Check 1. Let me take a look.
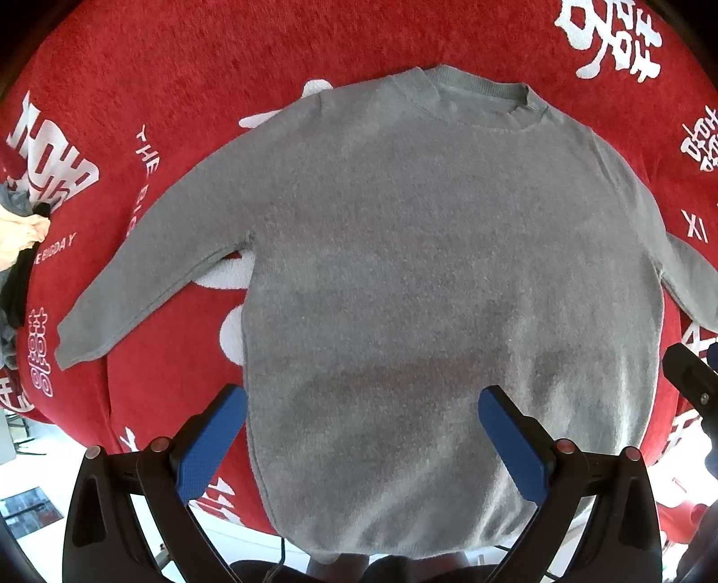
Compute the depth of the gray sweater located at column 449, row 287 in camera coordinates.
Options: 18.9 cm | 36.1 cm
18.9 cm
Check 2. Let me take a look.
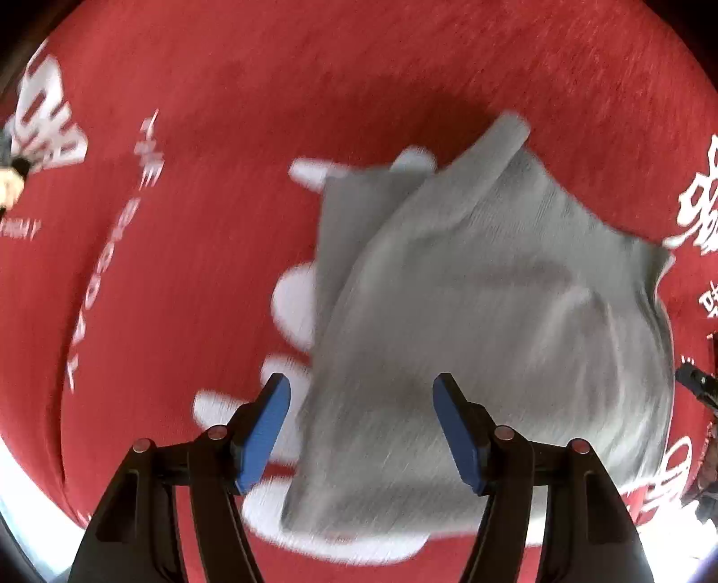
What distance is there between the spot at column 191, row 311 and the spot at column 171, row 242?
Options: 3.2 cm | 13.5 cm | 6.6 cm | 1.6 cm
6.6 cm
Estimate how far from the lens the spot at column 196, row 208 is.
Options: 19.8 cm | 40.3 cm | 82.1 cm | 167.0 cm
19.8 cm
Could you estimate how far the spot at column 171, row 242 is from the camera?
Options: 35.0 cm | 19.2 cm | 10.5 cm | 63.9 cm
19.2 cm
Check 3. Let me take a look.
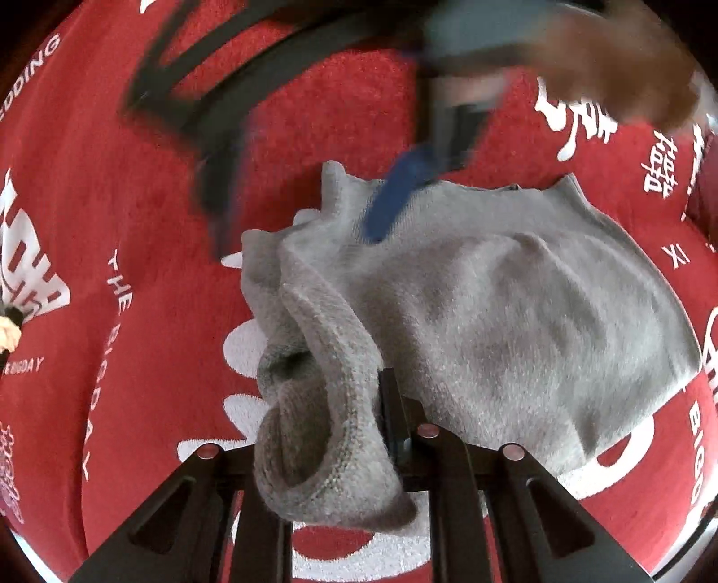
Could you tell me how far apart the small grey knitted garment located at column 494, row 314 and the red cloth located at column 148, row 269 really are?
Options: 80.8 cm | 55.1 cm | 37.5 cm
37.5 cm
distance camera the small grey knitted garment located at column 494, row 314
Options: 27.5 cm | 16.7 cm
16.7 cm
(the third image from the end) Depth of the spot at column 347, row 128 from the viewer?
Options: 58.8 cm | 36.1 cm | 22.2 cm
22.2 cm
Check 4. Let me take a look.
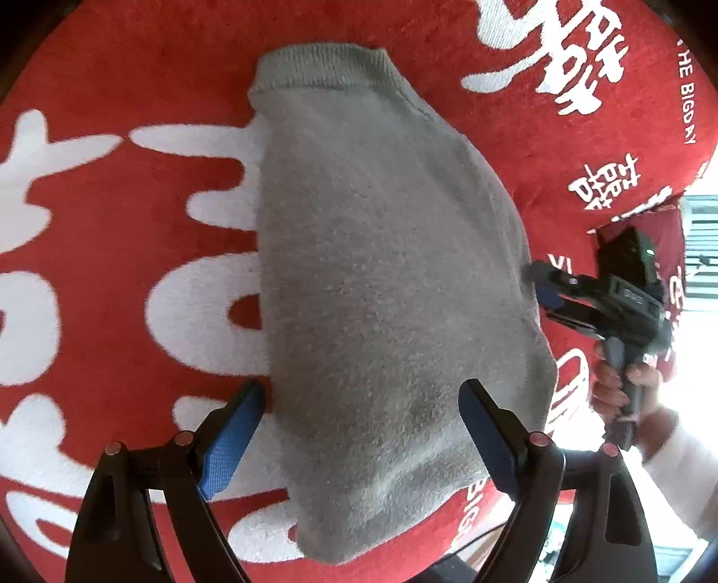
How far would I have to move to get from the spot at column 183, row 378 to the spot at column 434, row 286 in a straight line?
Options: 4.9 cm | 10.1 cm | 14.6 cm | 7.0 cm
14.6 cm
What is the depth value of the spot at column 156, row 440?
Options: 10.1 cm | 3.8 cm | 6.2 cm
10.1 cm
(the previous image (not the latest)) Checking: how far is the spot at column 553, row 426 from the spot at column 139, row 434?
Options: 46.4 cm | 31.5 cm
31.5 cm
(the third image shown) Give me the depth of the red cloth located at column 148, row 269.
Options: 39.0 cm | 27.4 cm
27.4 cm
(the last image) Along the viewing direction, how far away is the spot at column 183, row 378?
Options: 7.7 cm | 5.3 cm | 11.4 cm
11.4 cm
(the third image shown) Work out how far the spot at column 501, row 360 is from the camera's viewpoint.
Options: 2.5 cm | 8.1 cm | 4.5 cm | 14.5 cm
14.5 cm
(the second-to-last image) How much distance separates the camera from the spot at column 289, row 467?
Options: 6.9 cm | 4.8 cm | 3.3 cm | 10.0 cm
6.9 cm
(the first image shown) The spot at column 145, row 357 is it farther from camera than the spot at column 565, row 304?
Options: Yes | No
Yes
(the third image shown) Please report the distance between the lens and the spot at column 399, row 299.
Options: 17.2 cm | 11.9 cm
17.2 cm
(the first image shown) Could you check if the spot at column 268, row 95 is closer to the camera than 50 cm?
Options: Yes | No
Yes
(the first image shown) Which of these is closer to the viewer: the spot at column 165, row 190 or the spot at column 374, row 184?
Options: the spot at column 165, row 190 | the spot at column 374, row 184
the spot at column 374, row 184
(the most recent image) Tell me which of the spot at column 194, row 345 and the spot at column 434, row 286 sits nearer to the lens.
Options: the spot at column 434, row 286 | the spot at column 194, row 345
the spot at column 194, row 345
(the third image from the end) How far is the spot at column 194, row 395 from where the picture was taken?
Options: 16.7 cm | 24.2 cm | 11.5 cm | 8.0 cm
16.7 cm
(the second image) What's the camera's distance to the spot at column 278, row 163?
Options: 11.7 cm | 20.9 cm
20.9 cm
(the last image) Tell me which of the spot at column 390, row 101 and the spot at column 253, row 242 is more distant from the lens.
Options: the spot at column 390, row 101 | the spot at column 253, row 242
the spot at column 390, row 101
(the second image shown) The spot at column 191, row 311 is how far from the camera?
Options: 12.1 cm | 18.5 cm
18.5 cm
